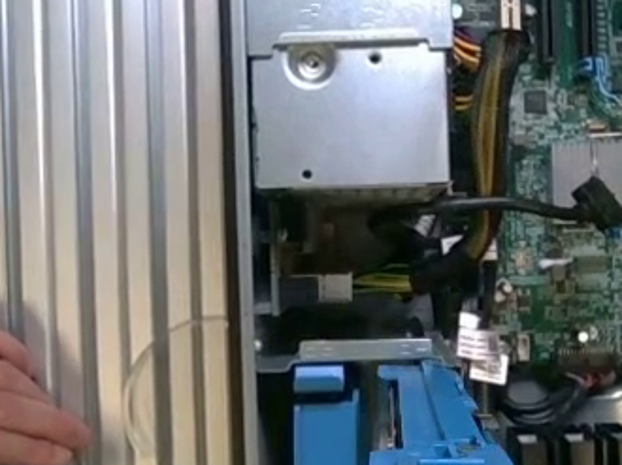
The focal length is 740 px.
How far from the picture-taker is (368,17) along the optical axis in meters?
0.238

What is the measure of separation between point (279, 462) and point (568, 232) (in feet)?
0.650

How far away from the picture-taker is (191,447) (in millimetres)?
415

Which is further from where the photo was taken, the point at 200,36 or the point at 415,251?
the point at 200,36

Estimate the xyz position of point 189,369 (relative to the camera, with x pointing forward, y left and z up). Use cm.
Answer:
(41.7, 6.6, -7.6)

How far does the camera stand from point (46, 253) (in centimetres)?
42.5

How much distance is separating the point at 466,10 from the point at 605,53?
0.076m

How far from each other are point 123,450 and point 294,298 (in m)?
0.204

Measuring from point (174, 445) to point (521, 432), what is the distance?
19.5cm

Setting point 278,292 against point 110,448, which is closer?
point 278,292

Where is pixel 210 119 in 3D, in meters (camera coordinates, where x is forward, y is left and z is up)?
(0.418, 0.055, 0.062)

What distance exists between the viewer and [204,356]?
0.416m

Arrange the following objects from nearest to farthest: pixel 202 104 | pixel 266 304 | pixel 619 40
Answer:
1. pixel 266 304
2. pixel 619 40
3. pixel 202 104

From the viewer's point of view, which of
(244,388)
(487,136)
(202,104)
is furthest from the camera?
(202,104)

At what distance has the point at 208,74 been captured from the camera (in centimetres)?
41.8

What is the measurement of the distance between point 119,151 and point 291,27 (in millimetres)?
208

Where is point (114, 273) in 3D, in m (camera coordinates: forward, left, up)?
(0.422, 0.108, -0.023)

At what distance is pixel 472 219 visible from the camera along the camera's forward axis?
31.1 centimetres

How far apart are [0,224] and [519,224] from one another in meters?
0.284

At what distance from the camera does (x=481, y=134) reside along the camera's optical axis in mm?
301

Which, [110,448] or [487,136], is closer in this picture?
[487,136]

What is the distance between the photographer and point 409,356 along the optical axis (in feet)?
0.800

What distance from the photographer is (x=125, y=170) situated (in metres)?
0.422
